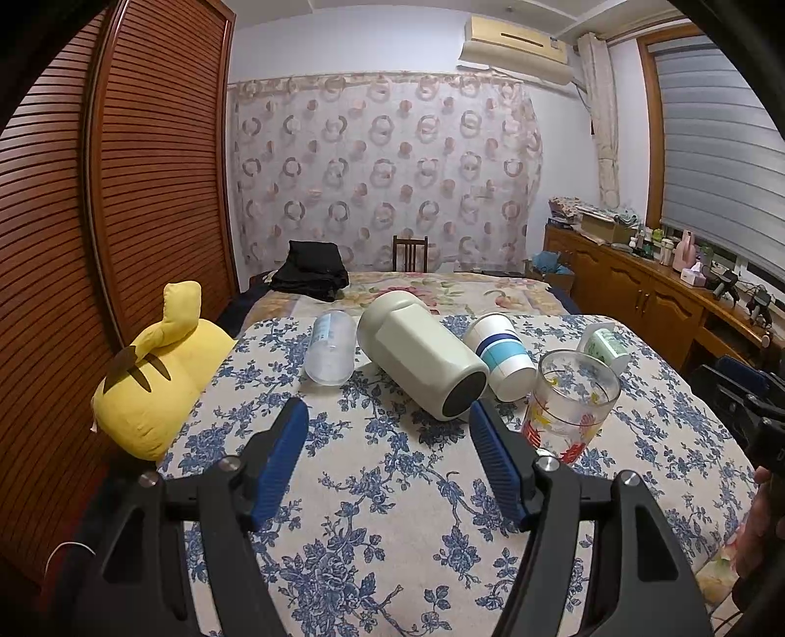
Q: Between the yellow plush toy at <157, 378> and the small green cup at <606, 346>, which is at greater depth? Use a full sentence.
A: Checking the yellow plush toy at <157, 378> against the small green cup at <606, 346>, the farther from the camera turns out to be the yellow plush toy.
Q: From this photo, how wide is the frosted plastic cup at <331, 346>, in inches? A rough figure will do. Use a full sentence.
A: The width of the frosted plastic cup at <331, 346> is 2in.
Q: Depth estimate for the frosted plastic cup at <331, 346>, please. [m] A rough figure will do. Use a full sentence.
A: From where the picture was taken, the frosted plastic cup at <331, 346> is about 0.31m away.
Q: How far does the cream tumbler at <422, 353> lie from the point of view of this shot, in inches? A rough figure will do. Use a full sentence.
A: From the viewpoint of this photo, the cream tumbler at <422, 353> is 11in away.
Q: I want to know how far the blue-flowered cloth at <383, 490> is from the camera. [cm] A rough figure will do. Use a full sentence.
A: The blue-flowered cloth at <383, 490> appears at a camera distance of 21cm.
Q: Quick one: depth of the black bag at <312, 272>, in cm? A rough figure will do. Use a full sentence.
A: The distance between the lens and the black bag at <312, 272> is 124cm.
